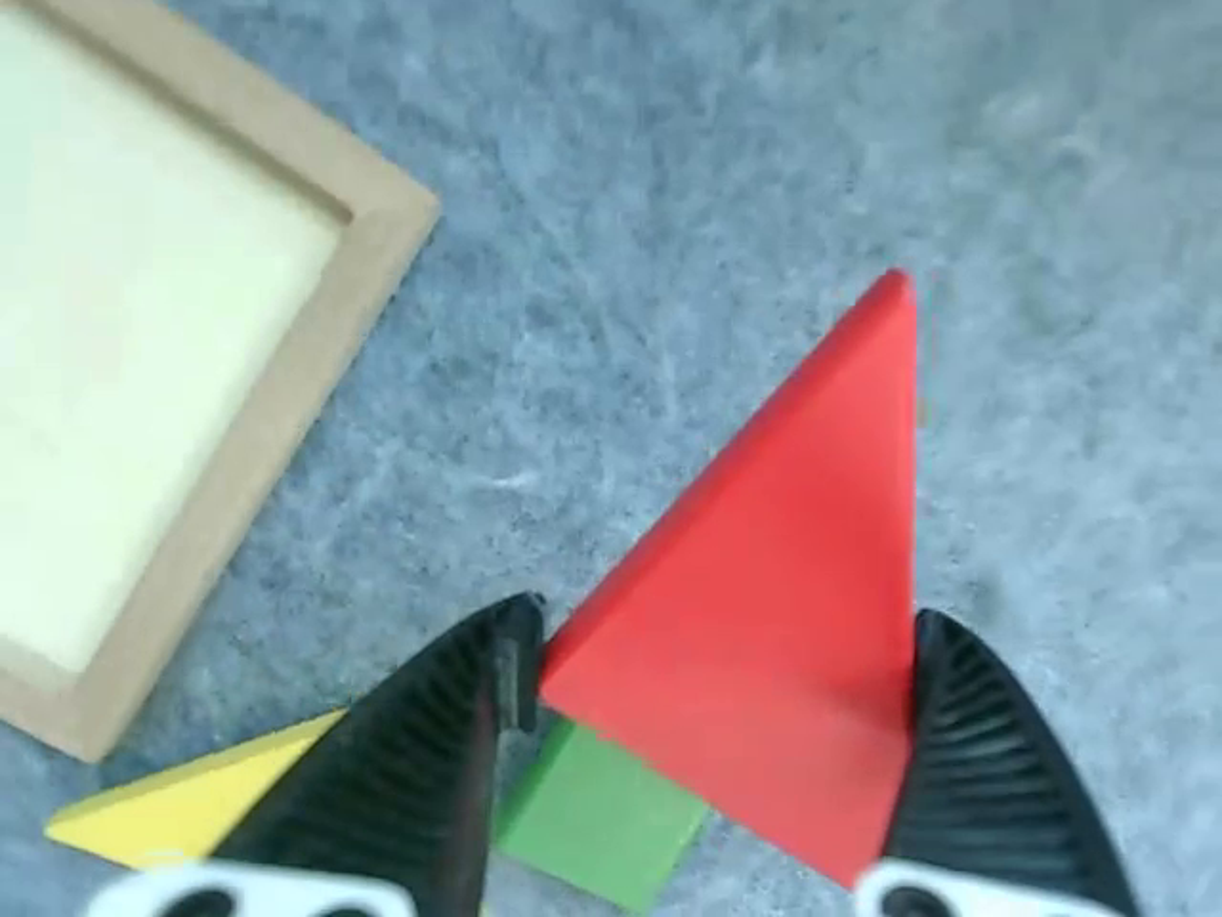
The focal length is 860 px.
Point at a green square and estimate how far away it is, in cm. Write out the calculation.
Pixel: (602, 812)
Endpoints: (520, 776), (673, 867)
Span in pixels = √((673 − 520)² + (867 − 776)²) = 178 px
Real span ≈ 3.6 cm
Distance from the camera = focal length × real span ÷ span in pixels = 860 × 3.6 ÷ 178 = 17.4 cm
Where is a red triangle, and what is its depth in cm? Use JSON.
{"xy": [774, 610], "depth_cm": 10.5}
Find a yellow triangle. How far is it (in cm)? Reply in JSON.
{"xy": [182, 801], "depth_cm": 16.3}
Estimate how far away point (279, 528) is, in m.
0.16
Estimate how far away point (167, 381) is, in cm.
15.2
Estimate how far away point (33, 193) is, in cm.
14.3
